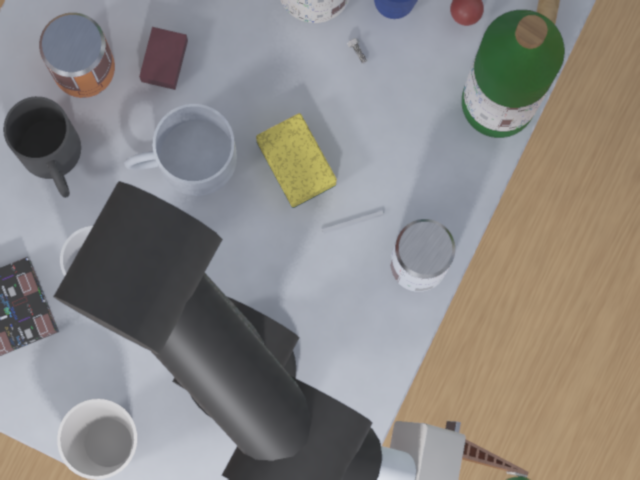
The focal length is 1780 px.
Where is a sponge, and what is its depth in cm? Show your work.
Location: (296, 160)
Opposite edges: (277, 125), (315, 196)
Size in the image = √((315 - 277)² + (196 - 125)²) = 81 px
Actual size ≈ 9.4 cm
Depth = focal length · actual size / size in the image = 1780 · 9.4 / 81 = 206.6 cm
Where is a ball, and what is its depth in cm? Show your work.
Location: (467, 11)
Opposite edges: (450, 13), (483, 13)
Size in the image = 483 - 450 = 33 px
Actual size ≈ 3.8 cm
Depth = focal length · actual size / size in the image = 1780 · 3.8 / 33 = 205.0 cm
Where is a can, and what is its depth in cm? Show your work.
Location: (77, 55)
Opposite edges: (48, 69), (106, 40)
Size in the image = √((106 - 48)² + (69 - 40)²) = 65 px
Actual size ≈ 7.2 cm
Depth = focal length · actual size / size in the image = 1780 · 7.2 / 65 = 197.2 cm
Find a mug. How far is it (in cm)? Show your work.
Location: (42, 137)
Opposite edges: (23, 165), (72, 125)
Size in the image = √((72 - 23)² + (165 - 125)²) = 63 px
Actual size ≈ 7.4 cm
Depth = focal length · actual size / size in the image = 1780 · 7.4 / 63 = 209.1 cm
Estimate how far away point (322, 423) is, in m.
1.53
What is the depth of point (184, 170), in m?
2.06
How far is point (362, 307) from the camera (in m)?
2.04
